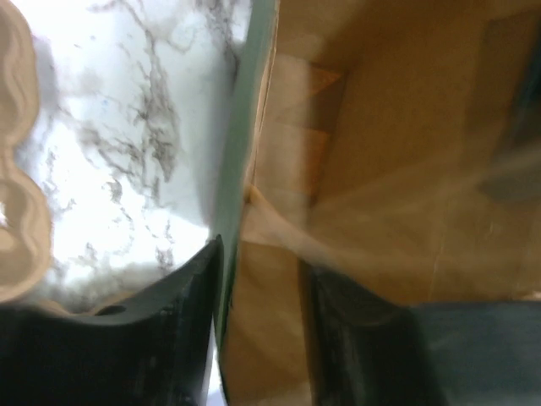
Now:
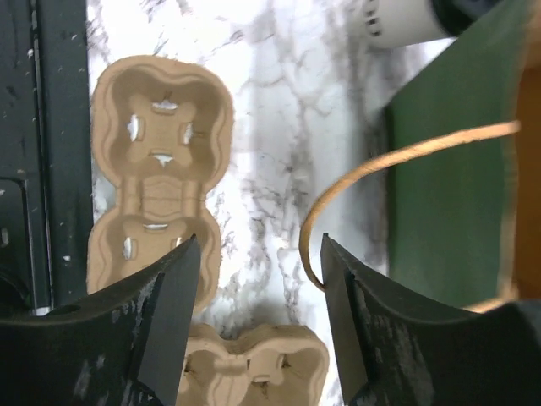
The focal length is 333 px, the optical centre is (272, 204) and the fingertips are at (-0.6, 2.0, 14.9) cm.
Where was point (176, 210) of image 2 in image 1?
out of view
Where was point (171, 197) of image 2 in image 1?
out of view
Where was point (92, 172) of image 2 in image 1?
out of view
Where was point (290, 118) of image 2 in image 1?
[137, 54]
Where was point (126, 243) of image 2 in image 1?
out of view
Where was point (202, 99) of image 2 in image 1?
out of view
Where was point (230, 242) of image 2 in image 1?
[75, 204]
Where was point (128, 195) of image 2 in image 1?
out of view
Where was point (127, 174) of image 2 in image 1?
out of view
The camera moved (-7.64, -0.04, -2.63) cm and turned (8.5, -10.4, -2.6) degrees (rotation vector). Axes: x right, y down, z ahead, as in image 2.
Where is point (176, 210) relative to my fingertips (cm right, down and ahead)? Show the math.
Same point in image 1: out of view, so can't triangulate
Estimated depth ~ 27.4 cm
Right of the camera = (x - centre x) * depth / focal length = (176 - 272) * 27.4 / 333 = -7.9 cm
Down from the camera = (y - centre y) * depth / focal length = (210 - 204) * 27.4 / 333 = 0.5 cm
Offset = (right, down, depth) - fingertips = (-7.9, 0.5, 27.4) - (-0.6, 2.0, 14.9) = (-7.3, -1.5, 12.5) cm
Would closing now pinch that exact spot? no
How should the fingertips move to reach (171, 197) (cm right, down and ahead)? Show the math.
Same point in image 1: out of view, so can't triangulate
Estimated depth ~ 27.0 cm
Right of the camera = (x - centre x) * depth / focal length = (171 - 272) * 27.0 / 333 = -8.2 cm
Down from the camera = (y - centre y) * depth / focal length = (197 - 204) * 27.0 / 333 = -0.6 cm
Offset = (right, down, depth) - fingertips = (-8.2, -0.6, 27.0) - (-0.6, 2.0, 14.9) = (-7.6, -2.6, 12.1) cm
Would closing now pinch that exact spot? no
